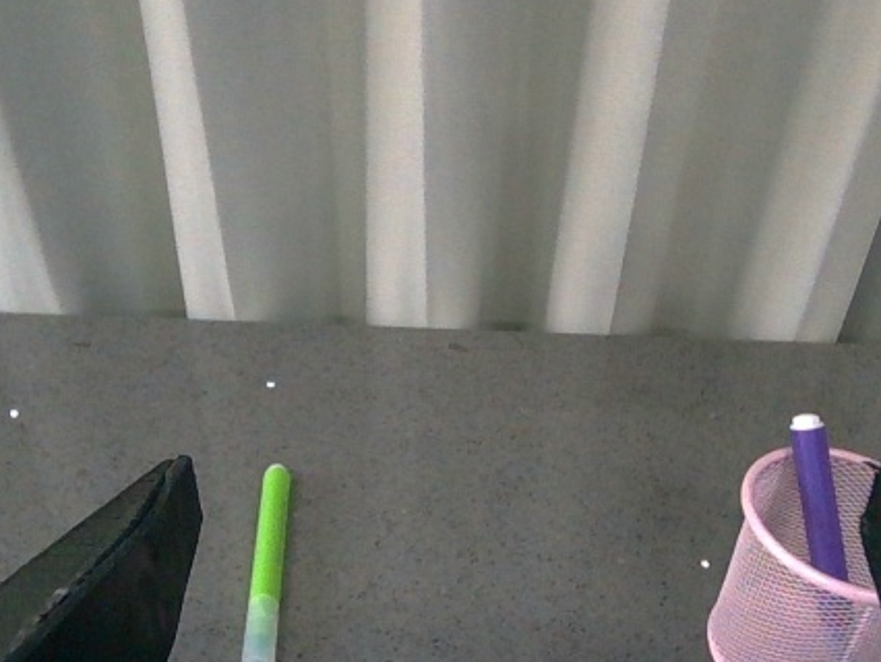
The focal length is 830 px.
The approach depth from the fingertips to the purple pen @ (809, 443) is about 219 millimeters.
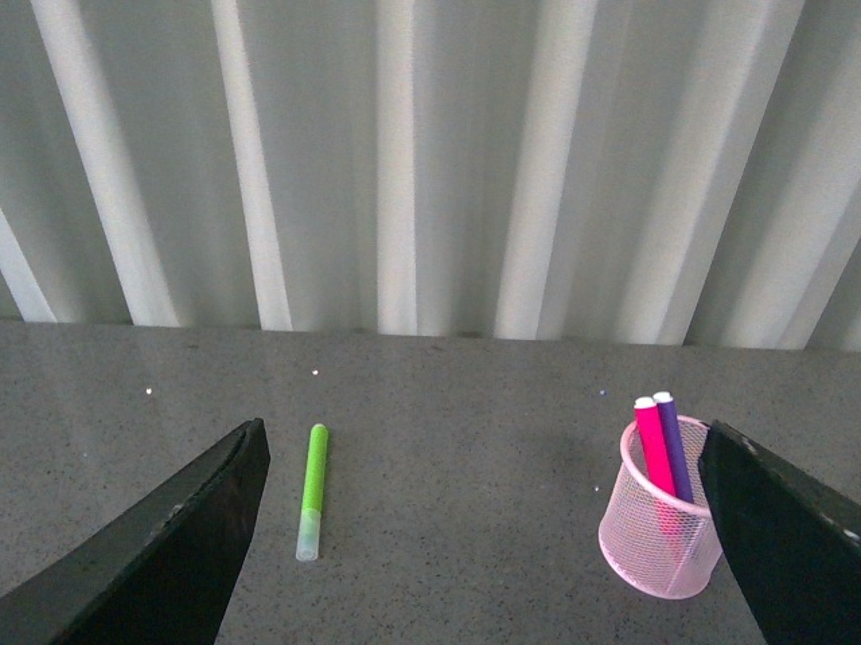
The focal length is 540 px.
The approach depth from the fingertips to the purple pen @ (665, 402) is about 221 millimeters.
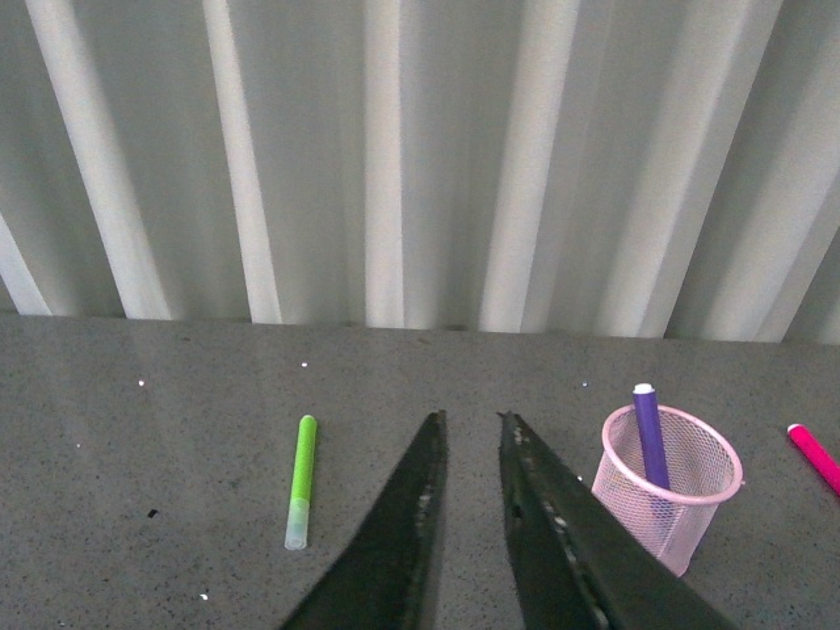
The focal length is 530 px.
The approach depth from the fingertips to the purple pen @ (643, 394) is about 221 millimeters.
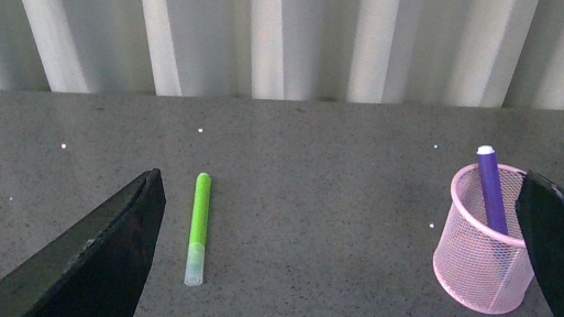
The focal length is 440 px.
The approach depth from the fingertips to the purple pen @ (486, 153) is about 222 millimeters.
